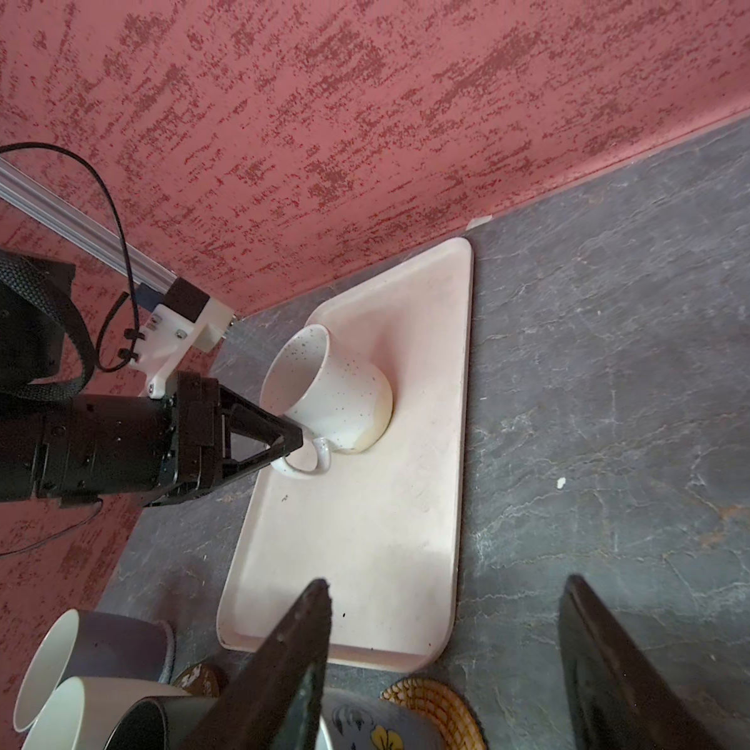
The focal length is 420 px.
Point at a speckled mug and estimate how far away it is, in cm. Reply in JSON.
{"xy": [327, 389], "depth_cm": 35.0}
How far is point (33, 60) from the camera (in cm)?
45.1
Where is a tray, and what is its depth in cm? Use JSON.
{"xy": [360, 527], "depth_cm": 36.7}
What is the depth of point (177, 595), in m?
0.48
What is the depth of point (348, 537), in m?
0.37
